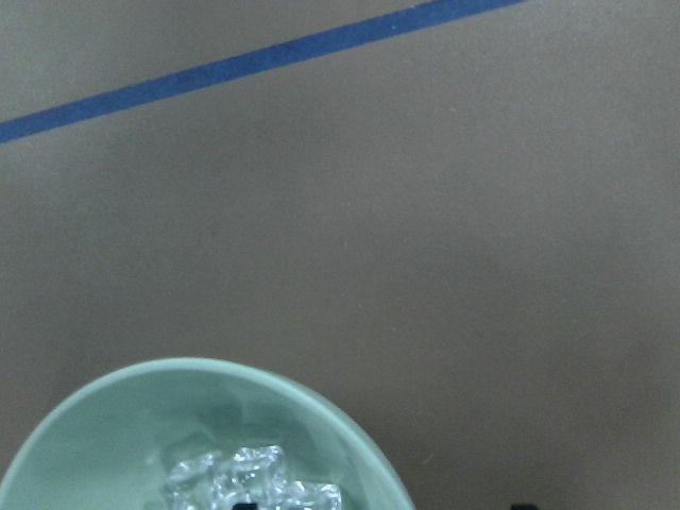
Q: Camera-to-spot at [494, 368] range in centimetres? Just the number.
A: 17.0
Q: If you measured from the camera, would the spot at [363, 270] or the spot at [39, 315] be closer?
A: spot at [363, 270]
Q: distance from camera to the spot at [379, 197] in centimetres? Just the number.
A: 18.5
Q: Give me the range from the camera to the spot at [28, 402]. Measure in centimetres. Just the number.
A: 21.0
